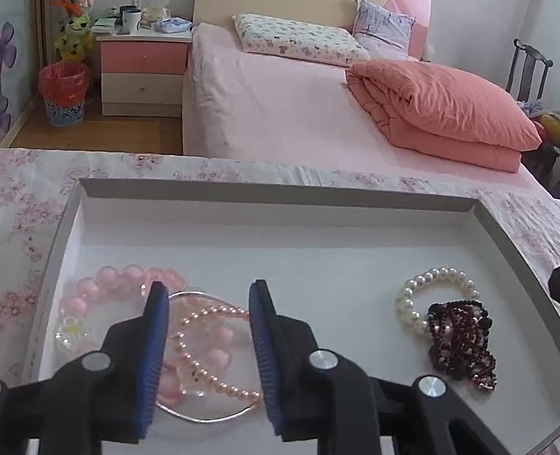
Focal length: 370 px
Tell me if pixel (114,104) is nearer to the camera than 2000 millimeters.
(a) No (b) Yes
Answer:
(b) Yes
Tell me if pixel (447,36) is nearer to the camera than 1000 millimeters.
(a) Yes (b) No
Answer:
(b) No
Tell me if pixel (213,340) is nearer to the camera than 270 millimeters.
(a) Yes (b) No
Answer:
(a) Yes
